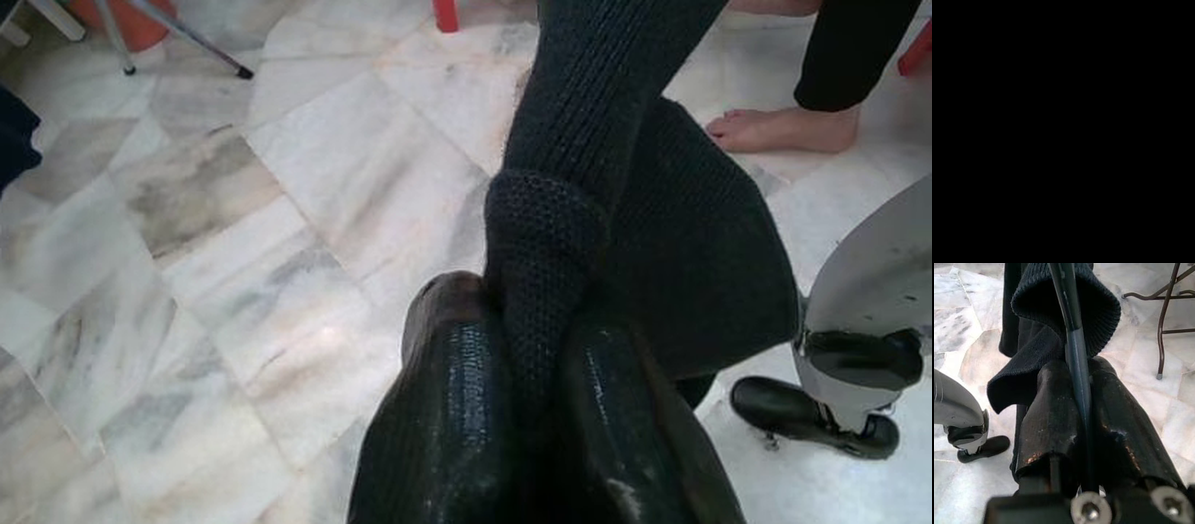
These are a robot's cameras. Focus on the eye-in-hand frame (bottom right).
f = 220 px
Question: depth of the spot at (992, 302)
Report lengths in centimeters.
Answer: 110.5 cm from the camera.

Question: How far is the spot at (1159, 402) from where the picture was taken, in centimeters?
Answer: Estimated at 97.8 cm.

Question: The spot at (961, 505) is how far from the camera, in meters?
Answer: Roughly 0.678 m.

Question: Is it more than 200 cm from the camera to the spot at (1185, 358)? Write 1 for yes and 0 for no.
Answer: 0

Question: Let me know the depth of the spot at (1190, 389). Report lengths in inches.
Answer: 40.8 in or so.

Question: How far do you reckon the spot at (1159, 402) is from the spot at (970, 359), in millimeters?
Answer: Estimated: 835 mm.

